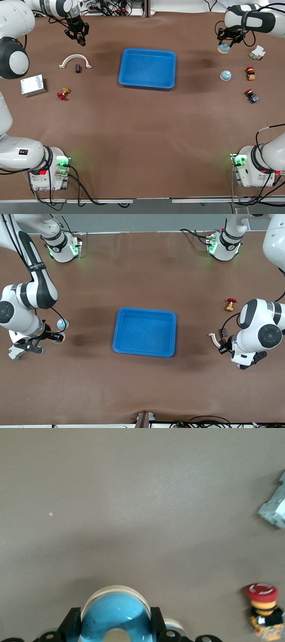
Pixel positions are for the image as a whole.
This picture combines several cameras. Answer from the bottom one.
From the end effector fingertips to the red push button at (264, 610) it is 23.5 cm.
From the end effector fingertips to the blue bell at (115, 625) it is 3.1 cm.
